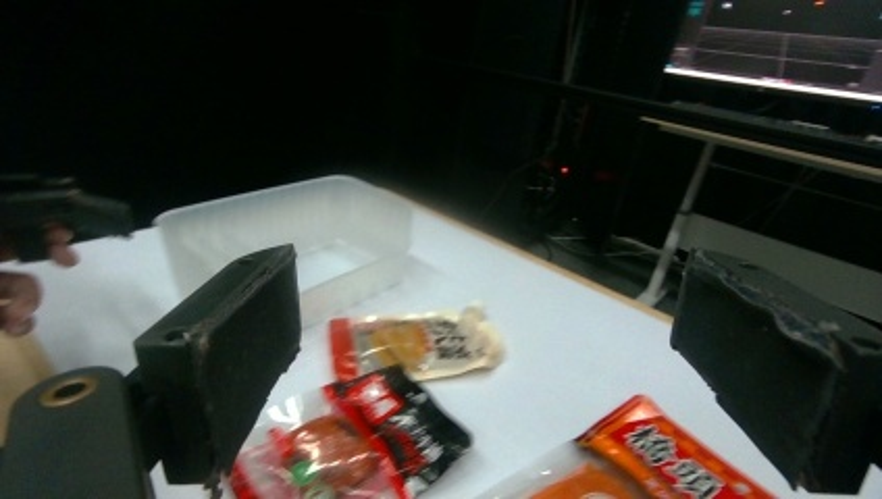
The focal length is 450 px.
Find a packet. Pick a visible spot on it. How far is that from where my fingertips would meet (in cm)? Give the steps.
Where the fingertips would meet: at (475, 283), depth ≈ 11.2 cm
Packet: at (442, 346), depth ≈ 42.3 cm
Forward = object depth - fingertip depth = 42.3 - 11.2 = 31.1 cm
Right of the fingertips ≈ -0.6 cm
Down from the fingertips ≈ 8.2 cm
Total distance = sqrt(forward^2 + right^2 + down^2) = sqrt(31.1^2 + (-0.6)^2 + 8.2^2) = 32.2 cm
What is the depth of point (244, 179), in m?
1.310
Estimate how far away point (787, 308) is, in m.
0.068
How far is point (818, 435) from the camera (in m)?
0.062
